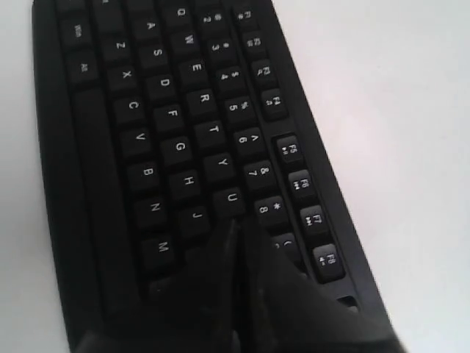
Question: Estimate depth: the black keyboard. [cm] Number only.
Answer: 18.8

